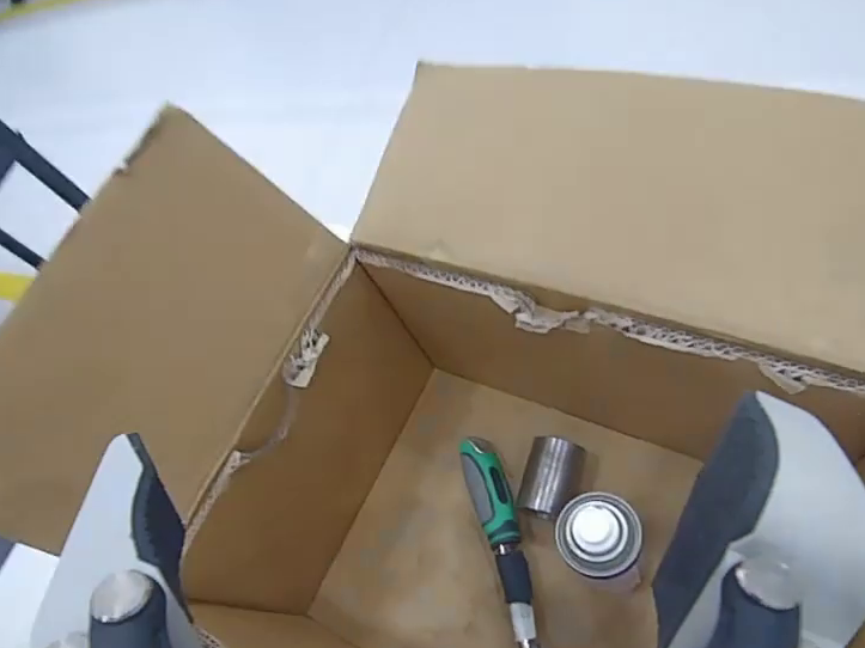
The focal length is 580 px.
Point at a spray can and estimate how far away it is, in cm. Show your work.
Pixel: (599, 536)
Edge pixels: (598, 491), (598, 585)
Span in the image = 585 − 491 = 94 px
True span ≈ 4.5 cm
Distance from the camera = focal length × true span / span in the image = 580 × 4.5 / 94 = 27.8 cm
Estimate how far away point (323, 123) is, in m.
1.642
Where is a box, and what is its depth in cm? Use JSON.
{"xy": [595, 260], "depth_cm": 29.5}
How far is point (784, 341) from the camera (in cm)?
24.9
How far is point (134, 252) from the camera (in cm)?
29.3
